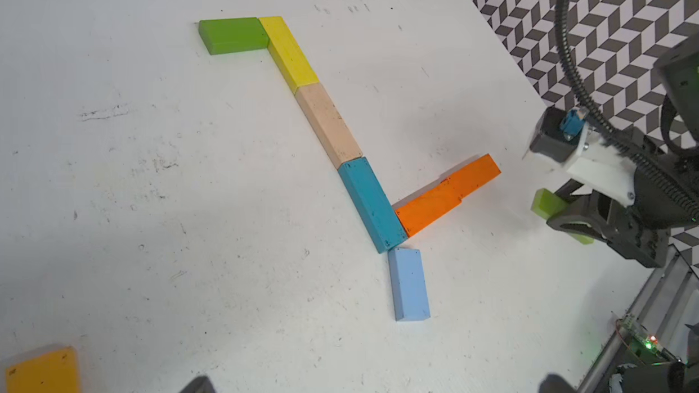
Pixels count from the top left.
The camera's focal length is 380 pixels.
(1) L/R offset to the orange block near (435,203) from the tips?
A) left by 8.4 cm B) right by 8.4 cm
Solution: B)
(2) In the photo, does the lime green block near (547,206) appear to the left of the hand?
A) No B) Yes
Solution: A)
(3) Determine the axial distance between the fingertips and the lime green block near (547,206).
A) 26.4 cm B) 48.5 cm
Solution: A)
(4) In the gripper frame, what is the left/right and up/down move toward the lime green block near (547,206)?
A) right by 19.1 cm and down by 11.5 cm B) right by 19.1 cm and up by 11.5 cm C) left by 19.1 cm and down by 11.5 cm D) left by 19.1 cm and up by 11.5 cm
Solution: A)
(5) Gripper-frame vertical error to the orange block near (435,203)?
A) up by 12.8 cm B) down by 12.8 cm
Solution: B)
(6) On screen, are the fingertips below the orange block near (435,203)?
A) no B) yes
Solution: B)
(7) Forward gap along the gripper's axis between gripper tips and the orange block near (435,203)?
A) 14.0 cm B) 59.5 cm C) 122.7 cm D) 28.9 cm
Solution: D)
